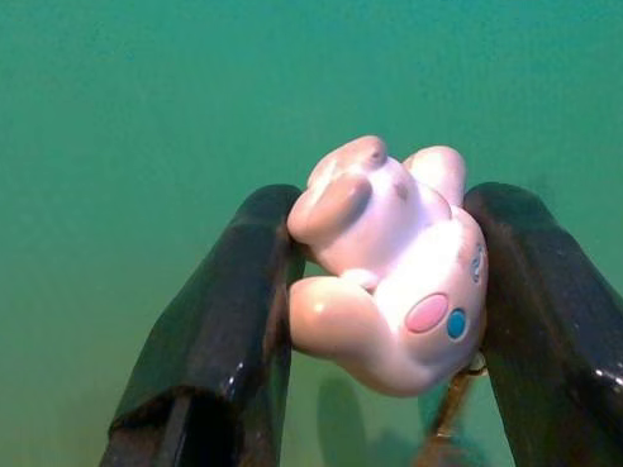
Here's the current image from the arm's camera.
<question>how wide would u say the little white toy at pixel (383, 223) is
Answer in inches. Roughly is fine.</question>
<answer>1 inch</answer>
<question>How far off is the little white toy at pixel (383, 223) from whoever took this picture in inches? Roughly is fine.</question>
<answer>3 inches</answer>
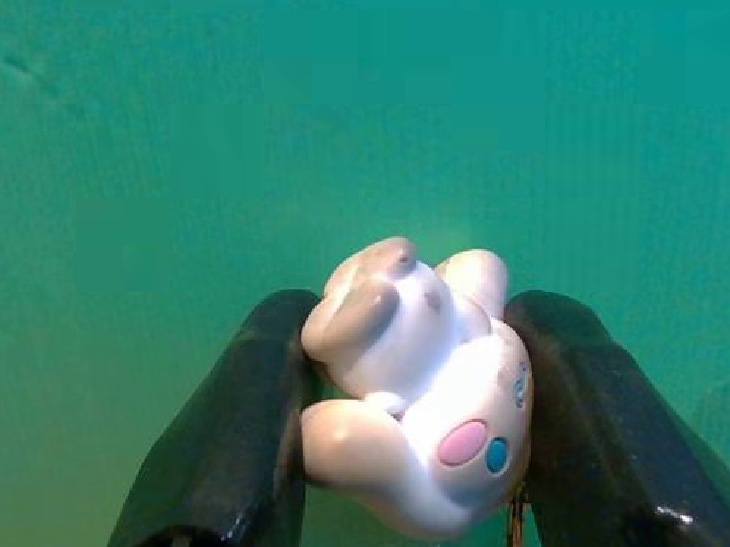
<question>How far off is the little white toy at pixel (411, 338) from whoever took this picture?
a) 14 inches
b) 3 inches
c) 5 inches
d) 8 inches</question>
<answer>b</answer>
